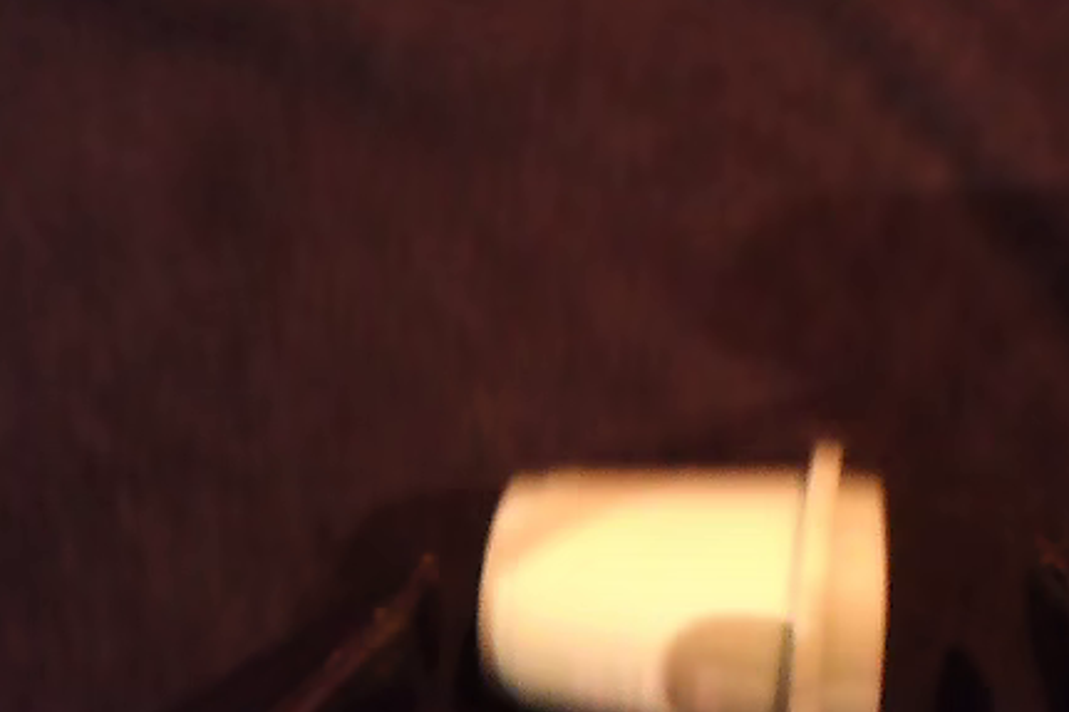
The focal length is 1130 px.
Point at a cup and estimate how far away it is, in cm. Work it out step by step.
Pixel: (703, 609)
Edges: (479, 618), (884, 618)
Size in the image = 884 − 479 = 405 px
Actual size ≈ 4.5 cm
Distance = focal length × actual size / size in the image = 1130 × 4.5 / 405 = 12.6 cm
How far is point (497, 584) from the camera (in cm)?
12.6
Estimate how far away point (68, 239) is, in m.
0.17
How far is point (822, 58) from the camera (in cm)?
21.1
